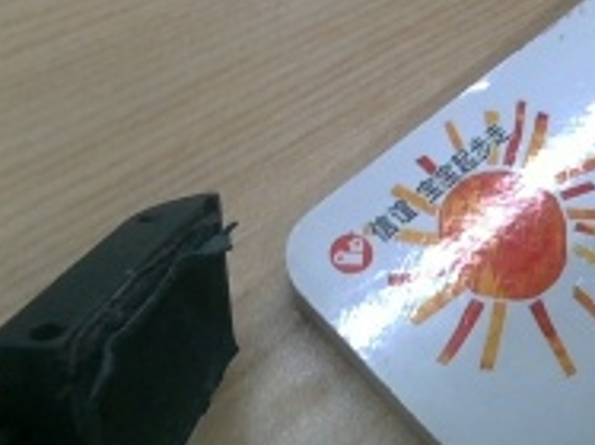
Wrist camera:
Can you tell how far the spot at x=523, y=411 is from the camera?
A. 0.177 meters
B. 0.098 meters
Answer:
B
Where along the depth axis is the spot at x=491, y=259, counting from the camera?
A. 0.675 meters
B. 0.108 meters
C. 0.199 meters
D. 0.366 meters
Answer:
B
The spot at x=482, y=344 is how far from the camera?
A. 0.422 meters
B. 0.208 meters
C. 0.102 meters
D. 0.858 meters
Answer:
C
